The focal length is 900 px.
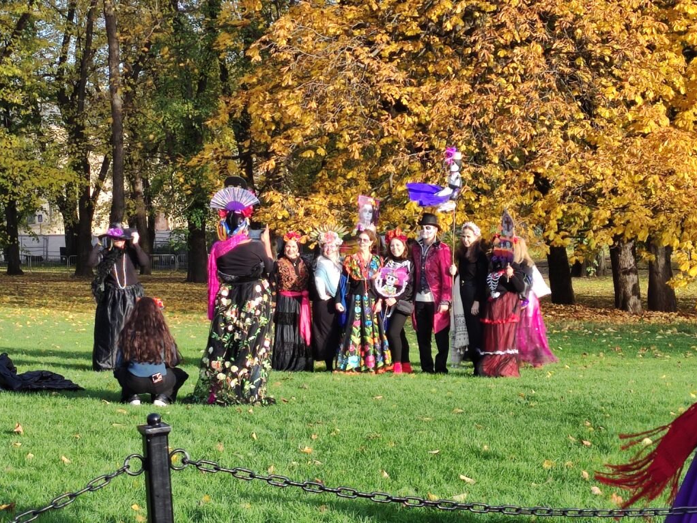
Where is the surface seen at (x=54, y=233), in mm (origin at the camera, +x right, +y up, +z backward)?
(-24046, 2265, -73384)

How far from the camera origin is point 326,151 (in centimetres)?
2041

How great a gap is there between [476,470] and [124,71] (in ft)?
79.7

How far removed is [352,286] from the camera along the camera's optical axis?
1157 cm

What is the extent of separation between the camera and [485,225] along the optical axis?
656 inches

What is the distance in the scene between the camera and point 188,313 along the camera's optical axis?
22.4 m

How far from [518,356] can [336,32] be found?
27.9ft

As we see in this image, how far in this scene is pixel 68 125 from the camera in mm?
32191

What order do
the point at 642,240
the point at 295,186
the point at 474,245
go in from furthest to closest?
the point at 295,186 → the point at 642,240 → the point at 474,245

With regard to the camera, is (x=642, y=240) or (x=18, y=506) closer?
(x=18, y=506)

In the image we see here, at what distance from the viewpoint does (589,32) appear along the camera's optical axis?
16467 mm

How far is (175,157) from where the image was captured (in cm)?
2741

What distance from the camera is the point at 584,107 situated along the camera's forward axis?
58.7ft

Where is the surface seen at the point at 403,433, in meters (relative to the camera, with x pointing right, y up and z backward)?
(0.43, -1.33, -6.90)

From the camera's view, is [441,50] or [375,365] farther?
[441,50]

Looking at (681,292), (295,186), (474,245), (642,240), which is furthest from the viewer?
(681,292)

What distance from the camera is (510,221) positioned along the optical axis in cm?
1105

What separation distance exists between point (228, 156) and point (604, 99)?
8.39 metres

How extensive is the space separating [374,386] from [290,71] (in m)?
8.89

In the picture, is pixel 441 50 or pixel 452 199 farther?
pixel 441 50

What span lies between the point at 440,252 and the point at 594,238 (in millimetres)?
6478

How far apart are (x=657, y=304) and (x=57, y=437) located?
18265 millimetres

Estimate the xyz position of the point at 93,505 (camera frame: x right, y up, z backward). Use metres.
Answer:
(-1.43, -1.36, -5.01)
